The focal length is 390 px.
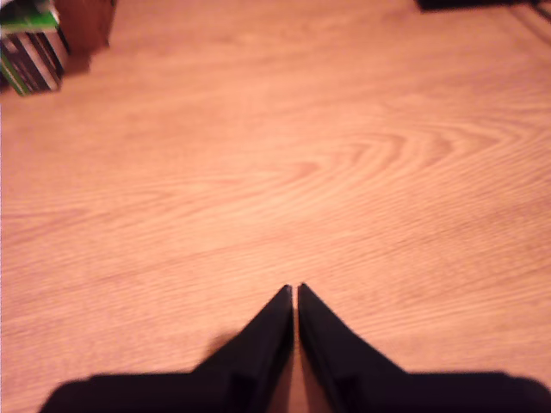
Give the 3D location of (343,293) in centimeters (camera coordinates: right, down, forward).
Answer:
(3.0, 4.1, 20.3)

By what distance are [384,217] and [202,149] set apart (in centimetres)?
13.2

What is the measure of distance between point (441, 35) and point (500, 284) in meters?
0.235

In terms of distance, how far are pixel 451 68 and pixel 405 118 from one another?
73mm

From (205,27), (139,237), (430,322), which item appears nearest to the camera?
(430,322)

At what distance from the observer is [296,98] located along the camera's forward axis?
0.978 ft

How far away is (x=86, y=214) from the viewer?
0.242m

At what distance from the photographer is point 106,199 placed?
249 millimetres

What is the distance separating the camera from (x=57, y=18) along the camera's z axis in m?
0.290

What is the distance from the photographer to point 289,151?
0.266 meters

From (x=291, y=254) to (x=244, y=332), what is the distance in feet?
0.400

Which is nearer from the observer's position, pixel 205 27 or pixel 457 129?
pixel 457 129

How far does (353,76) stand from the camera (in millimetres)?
311

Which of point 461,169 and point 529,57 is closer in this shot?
point 461,169

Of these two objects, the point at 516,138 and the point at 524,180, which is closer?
the point at 524,180

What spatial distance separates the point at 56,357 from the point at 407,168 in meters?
0.223

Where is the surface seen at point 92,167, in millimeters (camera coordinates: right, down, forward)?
(-131, -32, 266)

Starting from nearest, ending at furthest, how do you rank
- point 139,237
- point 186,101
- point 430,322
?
1. point 430,322
2. point 139,237
3. point 186,101

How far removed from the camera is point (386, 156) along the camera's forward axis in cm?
25.8

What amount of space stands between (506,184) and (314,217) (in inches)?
4.70

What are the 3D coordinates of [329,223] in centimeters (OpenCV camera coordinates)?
(2.6, 0.5, 22.9)

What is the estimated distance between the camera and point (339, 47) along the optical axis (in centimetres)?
33.5

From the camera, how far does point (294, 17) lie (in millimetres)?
367
